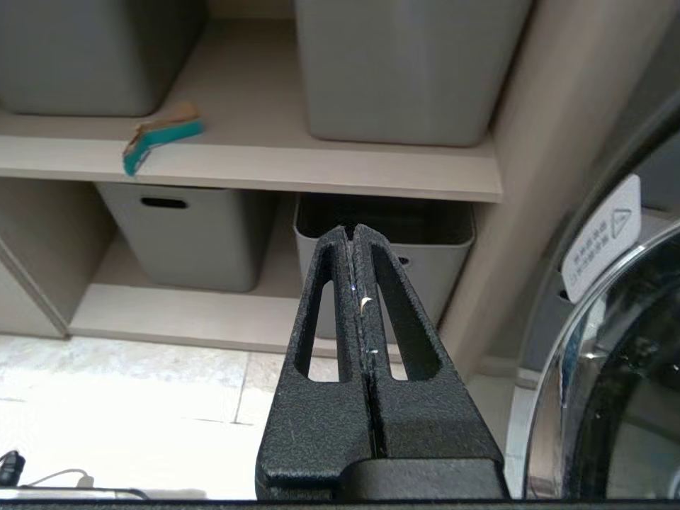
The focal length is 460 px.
Prompt: distance from camera to the washer door at pixel (657, 353)? Give it in meters. Tell me briefly.
Response: The camera sees the washer door at pixel (657, 353) at a depth of 0.295 metres.

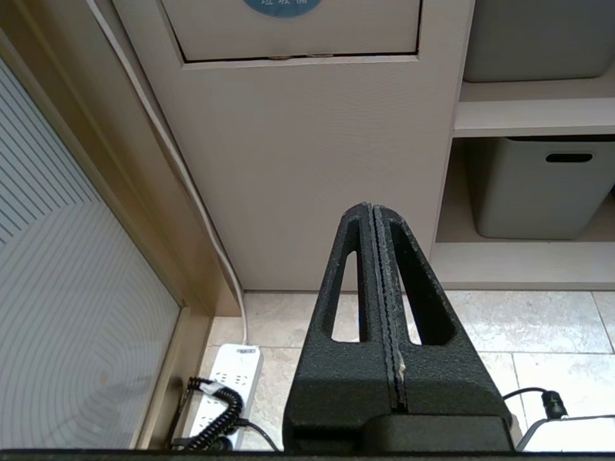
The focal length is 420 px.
Prompt: distance from camera to the spot at pixel (101, 194)? Give it in meters. Tell me briefly.
Response: The camera sees the spot at pixel (101, 194) at a depth of 0.615 metres.

